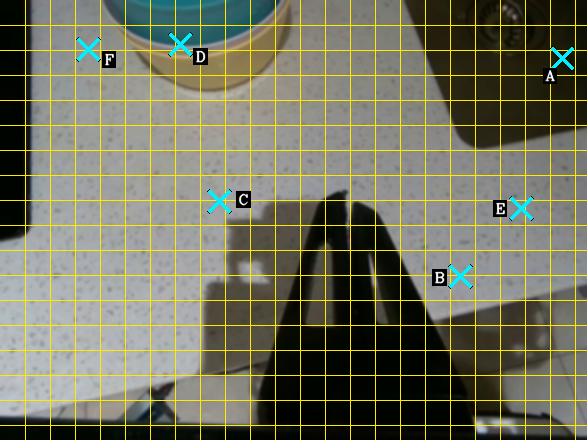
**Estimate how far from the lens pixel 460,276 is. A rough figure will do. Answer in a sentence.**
From the lens, pixel 460,276 is about 0.23 meters away.

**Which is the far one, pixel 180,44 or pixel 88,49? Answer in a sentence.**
Of pixel 180,44 and pixel 88,49, the one farther from the camera is pixel 88,49.

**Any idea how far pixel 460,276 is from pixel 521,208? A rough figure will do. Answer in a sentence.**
A string stretched from pixel 460,276 to pixel 521,208 would measure 0.06 meters.

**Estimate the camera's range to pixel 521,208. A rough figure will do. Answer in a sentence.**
Measured from the camera, pixel 521,208 is 0.24 meters away.

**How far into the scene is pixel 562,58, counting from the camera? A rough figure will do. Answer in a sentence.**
The camera depth at pixel 562,58 is 0.28 meters.

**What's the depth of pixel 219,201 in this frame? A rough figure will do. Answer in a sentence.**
The camera sees pixel 219,201 at a depth of 0.26 meters.

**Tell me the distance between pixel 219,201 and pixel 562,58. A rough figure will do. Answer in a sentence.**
Pixel 562,58 lies at a distance from pixel 219,201 of about 0.27 meters.

